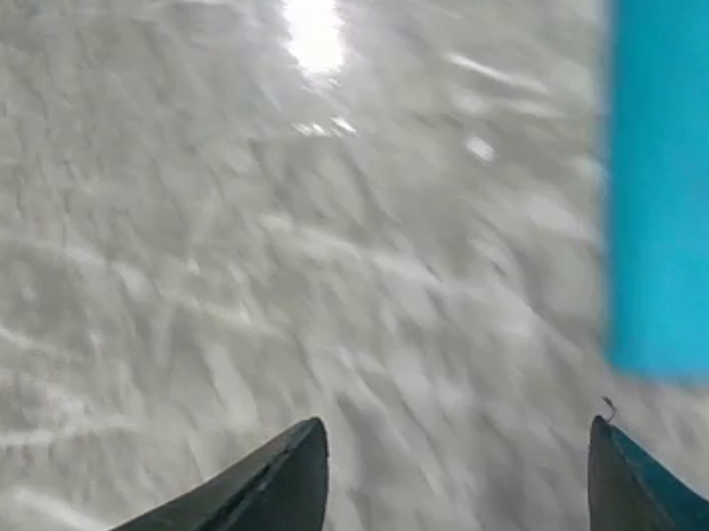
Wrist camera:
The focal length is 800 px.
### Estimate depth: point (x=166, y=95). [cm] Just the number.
21.9

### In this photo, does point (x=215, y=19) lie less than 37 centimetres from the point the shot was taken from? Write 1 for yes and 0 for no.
1

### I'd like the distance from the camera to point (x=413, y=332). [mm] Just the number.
211

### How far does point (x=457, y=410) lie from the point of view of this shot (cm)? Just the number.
21.2

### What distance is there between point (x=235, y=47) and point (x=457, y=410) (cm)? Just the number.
10.9

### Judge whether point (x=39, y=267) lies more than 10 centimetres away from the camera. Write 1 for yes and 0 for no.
1

